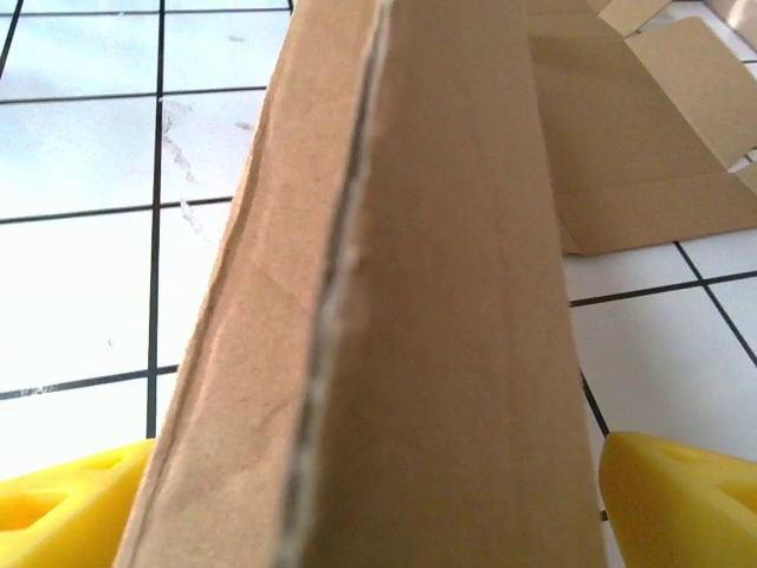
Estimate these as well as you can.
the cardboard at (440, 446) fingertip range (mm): 38
